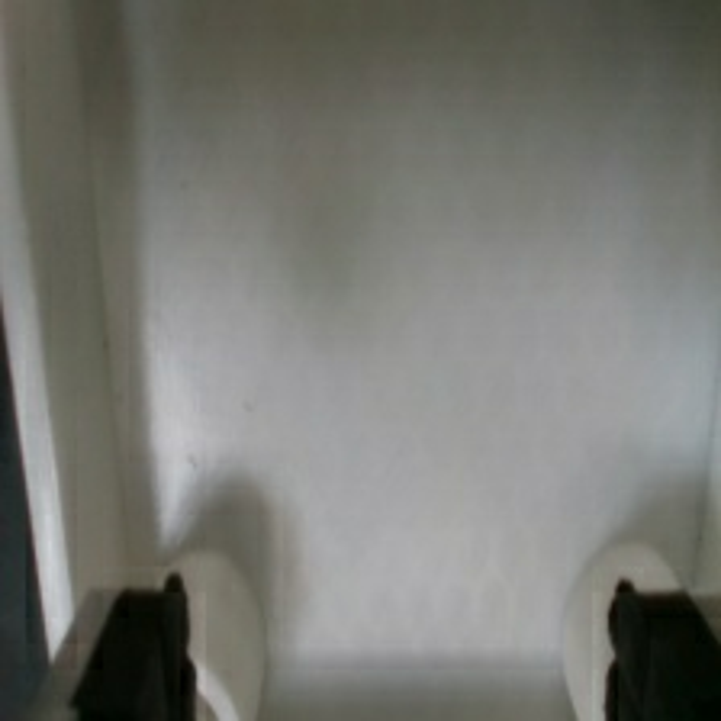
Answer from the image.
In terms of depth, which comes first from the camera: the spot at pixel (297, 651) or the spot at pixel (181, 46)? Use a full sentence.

Of the spot at pixel (297, 651) and the spot at pixel (181, 46), the lower depth value goes to the spot at pixel (181, 46).

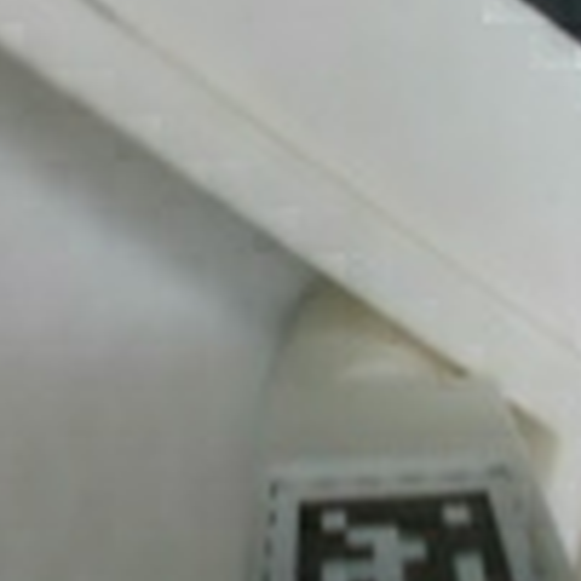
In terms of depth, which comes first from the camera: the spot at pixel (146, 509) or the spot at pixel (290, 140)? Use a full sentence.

Of the spot at pixel (146, 509) and the spot at pixel (290, 140), the lower depth value goes to the spot at pixel (290, 140).

